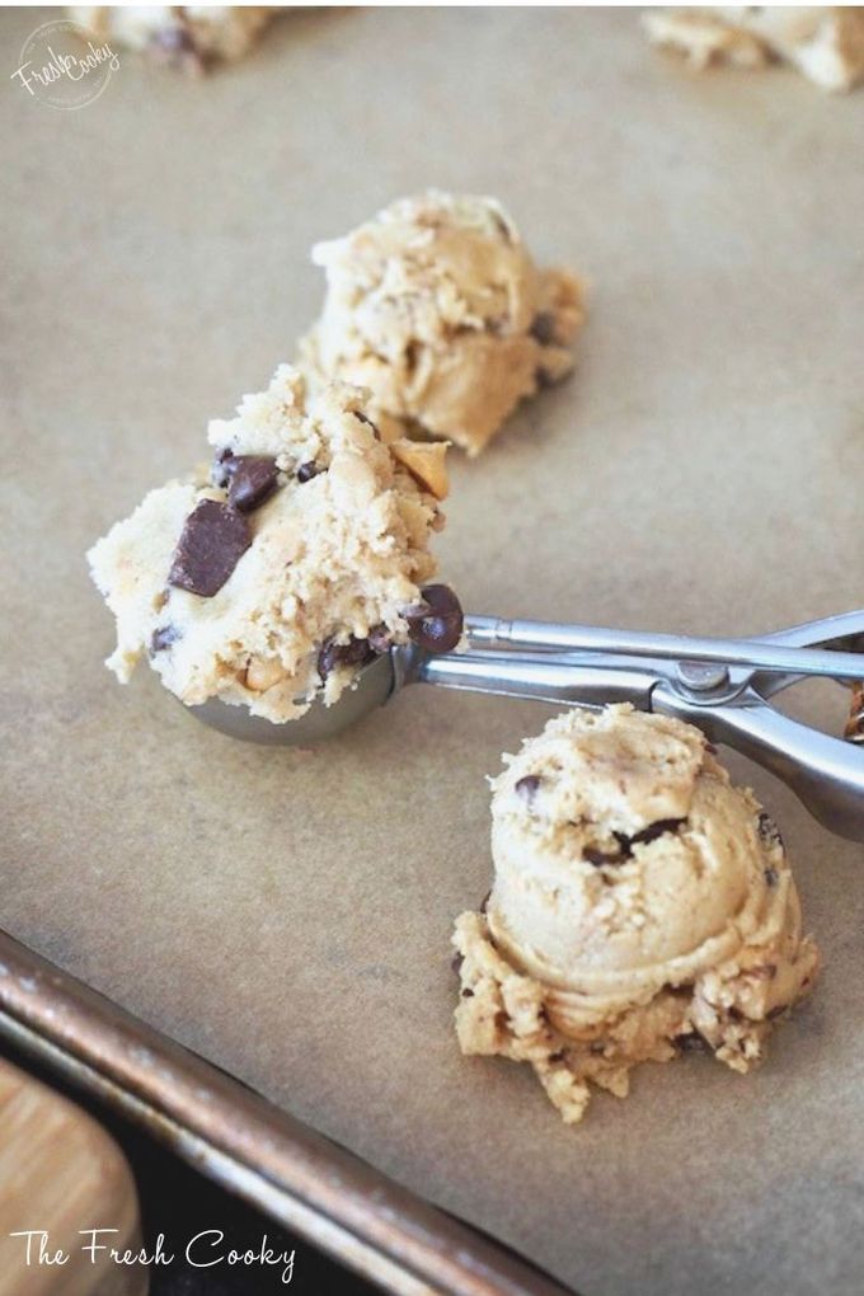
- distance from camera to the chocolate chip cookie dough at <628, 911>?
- around 0.295 meters
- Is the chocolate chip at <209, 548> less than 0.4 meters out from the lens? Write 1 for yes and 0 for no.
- 1
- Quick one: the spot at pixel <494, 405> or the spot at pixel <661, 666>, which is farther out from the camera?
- the spot at pixel <494, 405>
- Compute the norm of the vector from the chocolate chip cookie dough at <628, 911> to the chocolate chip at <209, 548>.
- around 0.079 meters
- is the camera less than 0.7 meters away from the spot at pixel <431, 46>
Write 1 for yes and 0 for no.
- 1
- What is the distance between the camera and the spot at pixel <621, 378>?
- around 0.398 meters
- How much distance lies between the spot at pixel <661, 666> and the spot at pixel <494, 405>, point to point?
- around 0.079 meters
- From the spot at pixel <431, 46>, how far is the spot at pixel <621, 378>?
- around 0.098 meters
